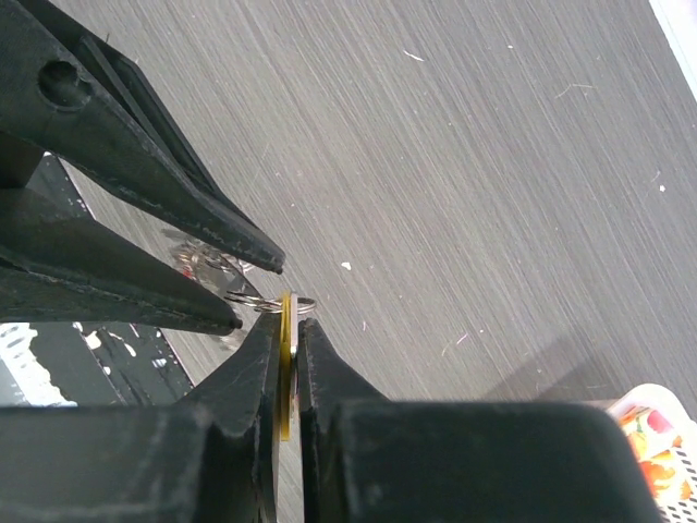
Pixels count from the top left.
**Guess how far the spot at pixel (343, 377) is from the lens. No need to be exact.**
9 cm

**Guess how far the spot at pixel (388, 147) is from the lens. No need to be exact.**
51 cm

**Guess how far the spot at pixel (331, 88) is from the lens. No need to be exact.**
49 cm

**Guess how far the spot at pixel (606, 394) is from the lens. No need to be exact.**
59 cm

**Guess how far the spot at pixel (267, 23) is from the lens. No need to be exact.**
48 cm

